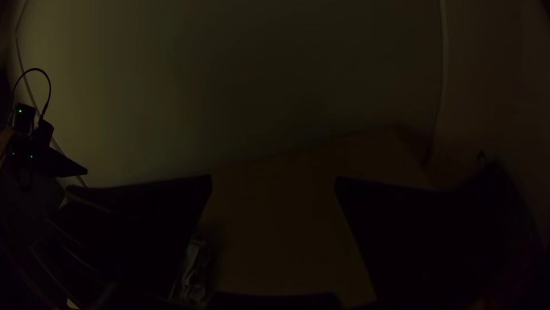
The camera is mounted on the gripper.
Measure the straight-line distance from the spot at x=295, y=139 to the spot at x=173, y=33. [mm] Number only.
Answer:
447
Measure the straight-line distance from the spot at x=175, y=110 to the spot at x=185, y=21. [mm] Number only.
Answer:
253
Measure the straight-line distance from the spot at x=133, y=91 to the spot at x=413, y=121. [mm] Number only.
Answer:
929
camera to the spot at x=295, y=139 distance pls
[mm] Number only.
Answer:
585
What's the camera's distance to the spot at x=173, y=33 (mm)? Number only.
Answer:
394
Please tell me the depth of the spot at x=175, y=110 as seen from the camera. [mm] Number only.
Answer:
516
